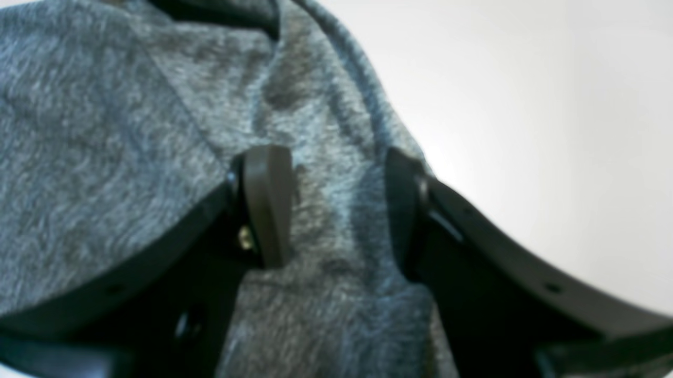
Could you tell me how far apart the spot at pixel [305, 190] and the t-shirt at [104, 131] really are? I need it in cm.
8.6 centimetres
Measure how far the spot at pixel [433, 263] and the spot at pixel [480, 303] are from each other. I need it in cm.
2.0 centimetres
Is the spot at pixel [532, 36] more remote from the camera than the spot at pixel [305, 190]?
Yes
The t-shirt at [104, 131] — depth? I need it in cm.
11.7 centimetres
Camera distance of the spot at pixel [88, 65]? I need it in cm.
11.9 centimetres
